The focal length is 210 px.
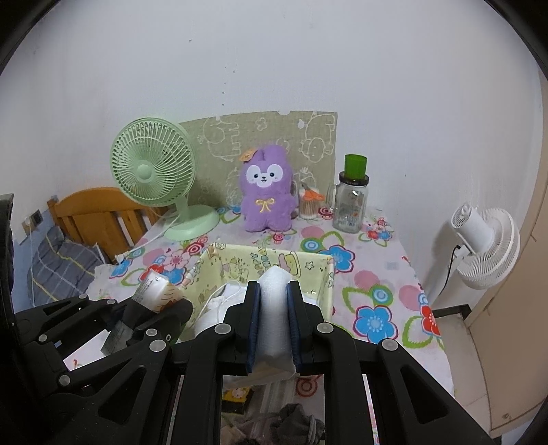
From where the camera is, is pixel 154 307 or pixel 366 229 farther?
pixel 366 229

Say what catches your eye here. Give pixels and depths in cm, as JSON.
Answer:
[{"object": "white face mask pack", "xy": [274, 301], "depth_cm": 10.8}]

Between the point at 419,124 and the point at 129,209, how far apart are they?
39.67 inches

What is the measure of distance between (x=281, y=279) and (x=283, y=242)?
36.3 cm

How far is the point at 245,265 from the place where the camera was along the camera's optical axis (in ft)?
1.091

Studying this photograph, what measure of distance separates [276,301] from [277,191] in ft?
1.334

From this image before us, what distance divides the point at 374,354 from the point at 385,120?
58.5cm

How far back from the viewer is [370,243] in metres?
0.460

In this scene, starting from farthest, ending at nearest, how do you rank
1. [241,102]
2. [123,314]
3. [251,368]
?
[241,102] > [123,314] > [251,368]

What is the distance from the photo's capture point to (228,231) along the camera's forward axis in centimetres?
53.7

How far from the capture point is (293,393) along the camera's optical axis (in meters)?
0.216

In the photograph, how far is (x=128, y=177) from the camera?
371 mm

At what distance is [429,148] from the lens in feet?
1.506

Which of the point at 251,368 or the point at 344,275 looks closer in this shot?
the point at 251,368

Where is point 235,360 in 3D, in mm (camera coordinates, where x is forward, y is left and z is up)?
(64, 13, -44)

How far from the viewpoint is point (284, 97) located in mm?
455

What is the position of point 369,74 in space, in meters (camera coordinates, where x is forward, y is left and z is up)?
(0.382, -0.250, 0.412)

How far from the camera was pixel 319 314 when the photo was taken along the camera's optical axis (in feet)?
0.294
